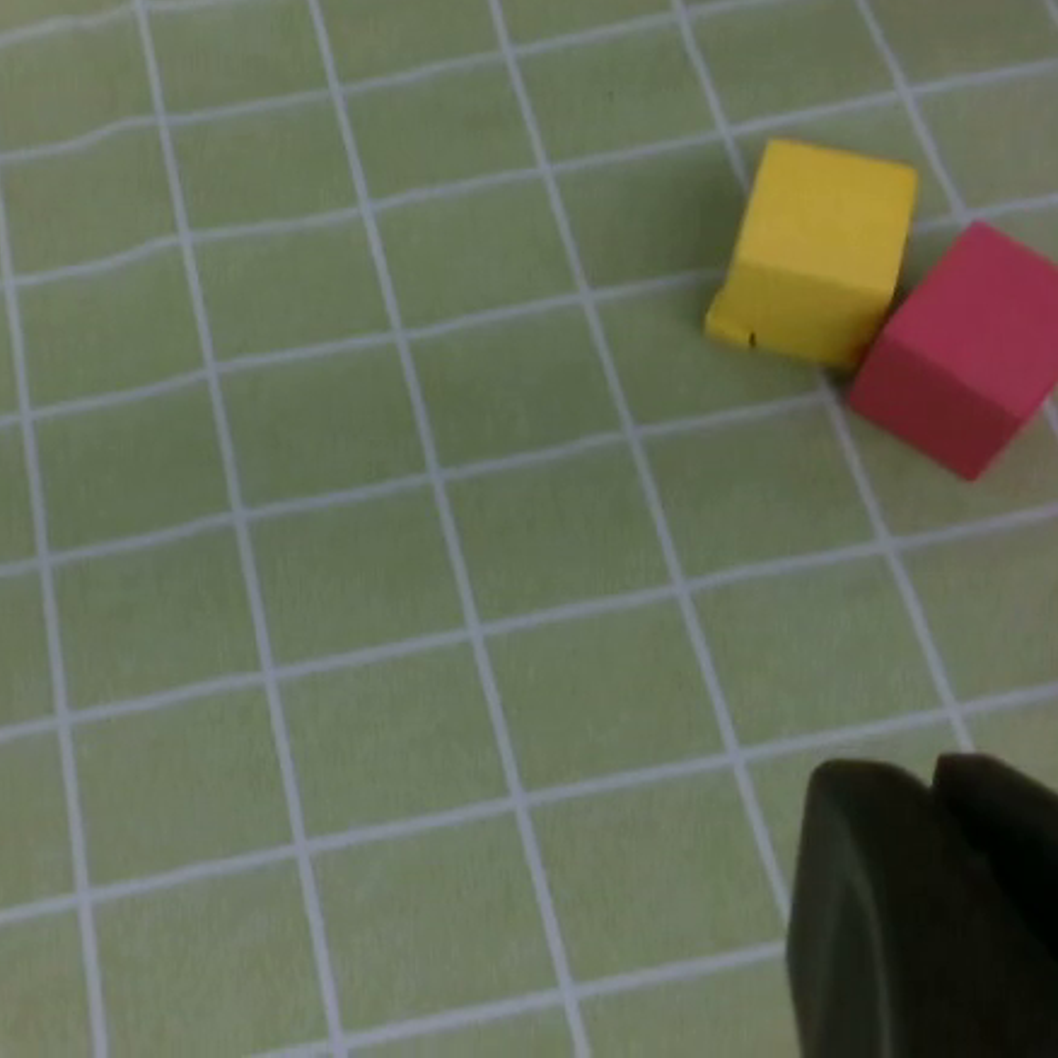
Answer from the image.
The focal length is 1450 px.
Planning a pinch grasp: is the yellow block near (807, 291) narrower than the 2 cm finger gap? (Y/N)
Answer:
N.
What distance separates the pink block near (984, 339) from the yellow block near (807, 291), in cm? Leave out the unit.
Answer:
3.9
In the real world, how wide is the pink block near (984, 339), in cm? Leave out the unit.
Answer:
3.6
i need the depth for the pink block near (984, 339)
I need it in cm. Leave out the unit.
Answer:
32.2
